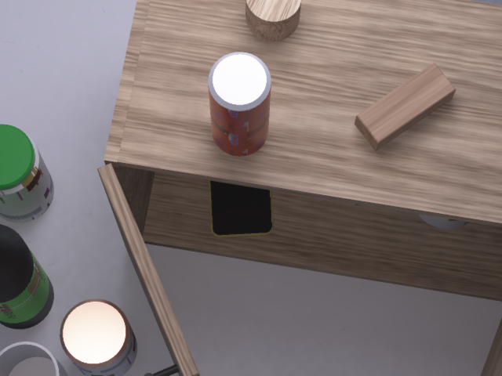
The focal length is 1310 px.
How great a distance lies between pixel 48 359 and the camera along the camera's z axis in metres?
1.473

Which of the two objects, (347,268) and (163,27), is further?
(347,268)

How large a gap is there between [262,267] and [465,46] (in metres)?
0.395

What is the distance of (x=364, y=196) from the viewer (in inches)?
47.46

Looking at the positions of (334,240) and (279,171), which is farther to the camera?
(334,240)

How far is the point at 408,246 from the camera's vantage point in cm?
150.3

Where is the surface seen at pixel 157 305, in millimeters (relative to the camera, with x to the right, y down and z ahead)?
(-84, 106, 1176)

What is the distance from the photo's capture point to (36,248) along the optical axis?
151.3cm

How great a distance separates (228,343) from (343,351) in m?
0.131

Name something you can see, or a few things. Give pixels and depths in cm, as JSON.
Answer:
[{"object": "block", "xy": [405, 106], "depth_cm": 120.2}]

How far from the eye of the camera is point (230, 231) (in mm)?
1498

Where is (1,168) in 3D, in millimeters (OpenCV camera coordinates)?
(-265, -21, 1390)

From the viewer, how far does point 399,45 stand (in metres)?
1.248

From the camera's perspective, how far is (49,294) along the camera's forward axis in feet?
4.810

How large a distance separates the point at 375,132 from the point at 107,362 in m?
0.393

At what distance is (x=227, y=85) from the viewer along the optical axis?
1092 mm

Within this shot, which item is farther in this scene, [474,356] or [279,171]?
[474,356]

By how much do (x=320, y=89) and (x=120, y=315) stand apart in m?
0.338
